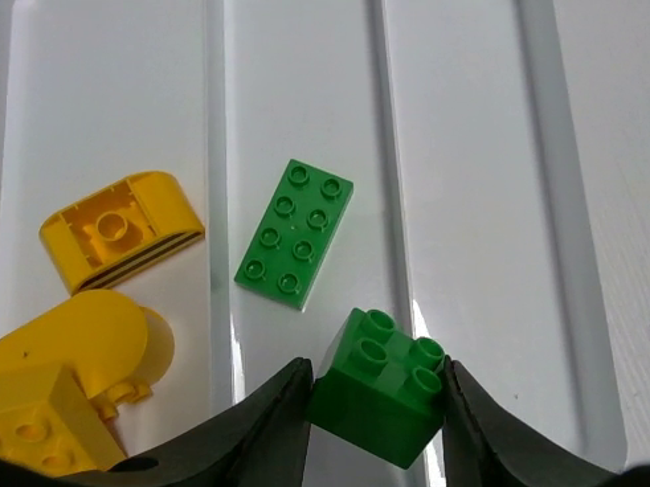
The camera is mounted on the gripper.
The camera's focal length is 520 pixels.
The estimated length of the green brick at x=279, y=267 is 63mm.
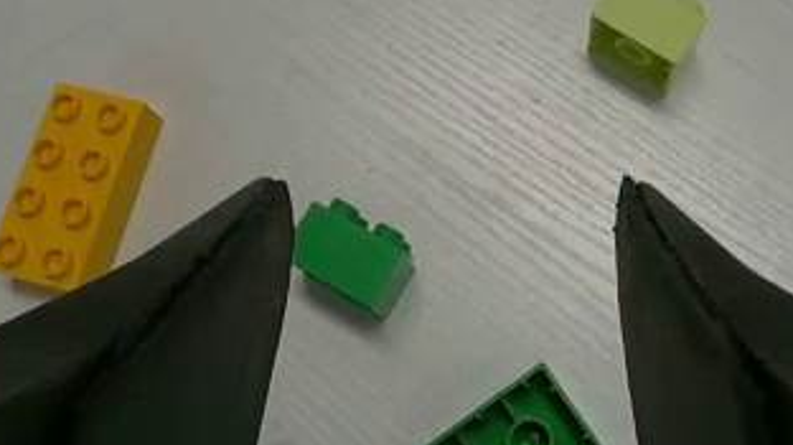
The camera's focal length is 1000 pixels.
The estimated length of the yellow brick at x=77, y=186 is 63mm.
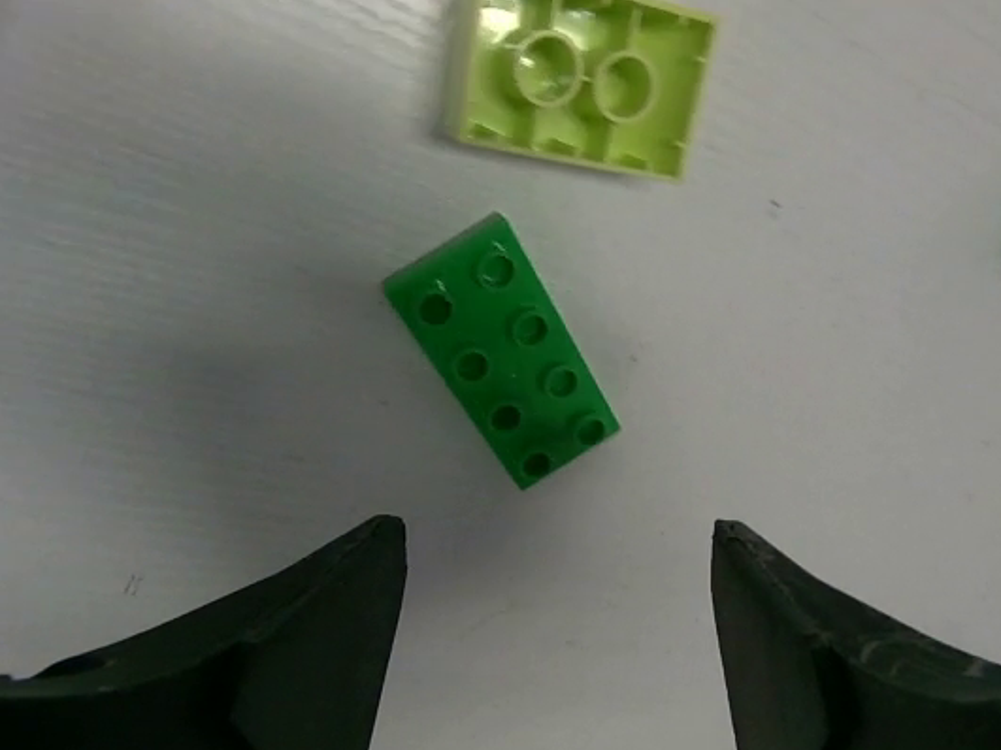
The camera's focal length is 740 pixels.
The estimated length of the small green brick at x=472, y=298 is 63mm.
